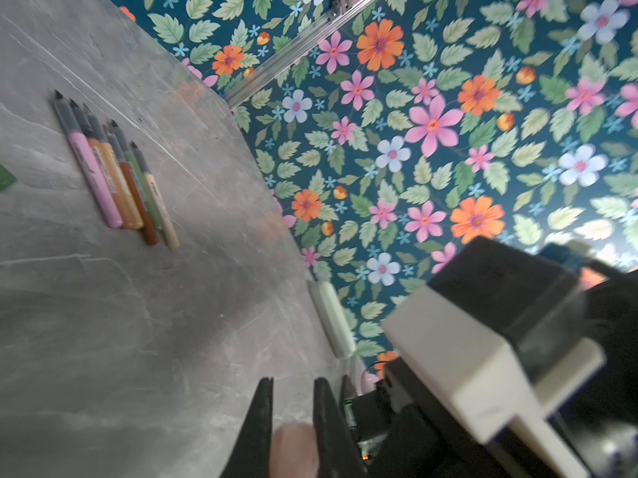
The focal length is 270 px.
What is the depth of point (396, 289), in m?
0.755
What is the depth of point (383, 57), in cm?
71.0
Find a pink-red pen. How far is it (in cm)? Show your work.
Pixel: (79, 143)
Opposite edges: (55, 92), (118, 227)
Size in pixels = √((118 - 55)² + (227 - 92)²) = 149 px
True size ≈ 12.3 cm
Distance = focal length × true size / size in pixels = 270 × 12.3 / 149 = 22.3 cm
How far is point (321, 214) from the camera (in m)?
0.788
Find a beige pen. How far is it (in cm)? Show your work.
Pixel: (169, 233)
Opposite edges: (137, 146), (175, 249)
Size in pixels = √((175 - 137)² + (249 - 146)²) = 110 px
True size ≈ 11.5 cm
Distance = focal length × true size / size in pixels = 270 × 11.5 / 110 = 28.2 cm
